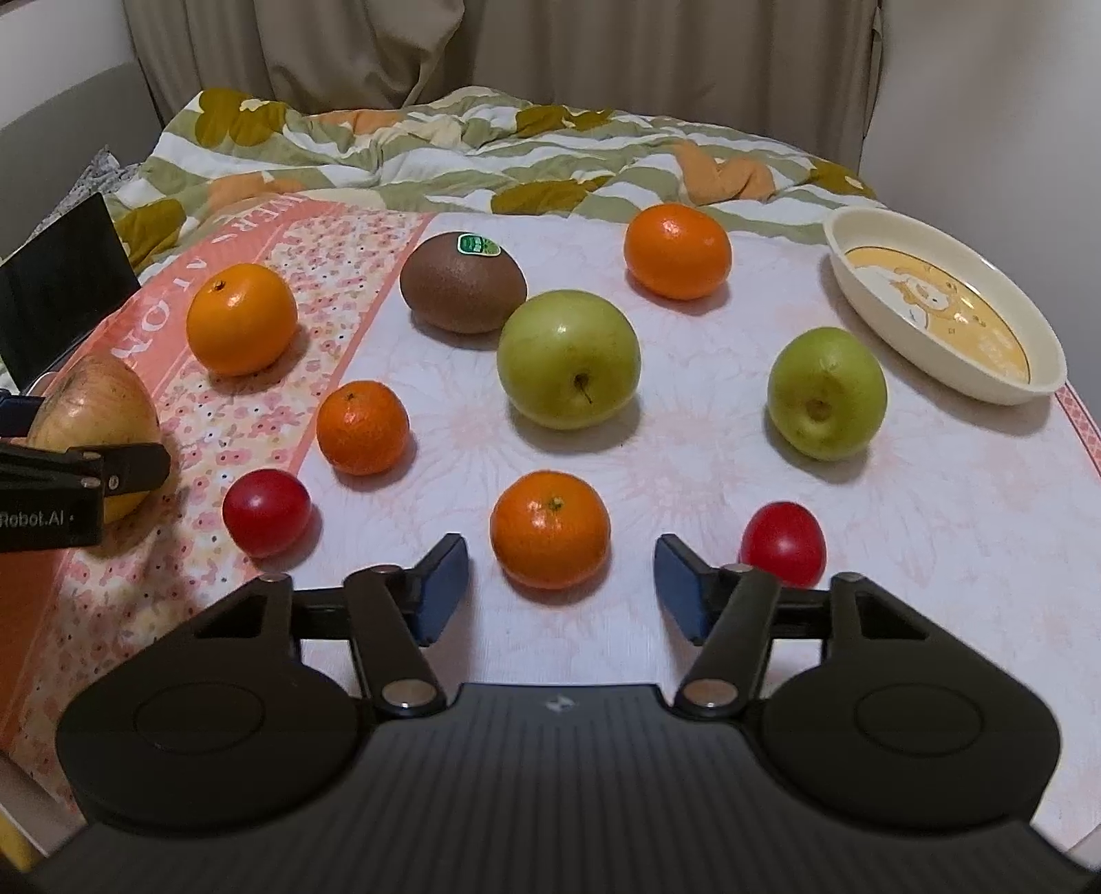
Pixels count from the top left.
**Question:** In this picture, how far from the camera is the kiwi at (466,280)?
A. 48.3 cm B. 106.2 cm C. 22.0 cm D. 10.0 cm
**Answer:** C

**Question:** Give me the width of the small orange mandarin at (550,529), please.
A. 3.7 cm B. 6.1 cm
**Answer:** A

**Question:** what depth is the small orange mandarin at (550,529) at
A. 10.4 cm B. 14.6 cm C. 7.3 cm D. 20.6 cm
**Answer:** B

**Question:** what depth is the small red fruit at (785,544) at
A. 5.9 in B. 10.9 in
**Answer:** A

